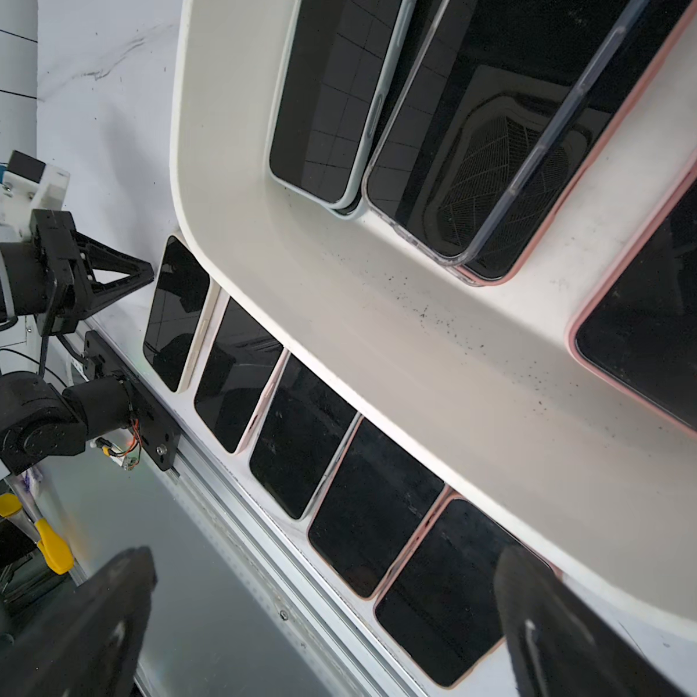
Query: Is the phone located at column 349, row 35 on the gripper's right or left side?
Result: right
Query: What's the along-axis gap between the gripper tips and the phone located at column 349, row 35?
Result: approximately 21cm
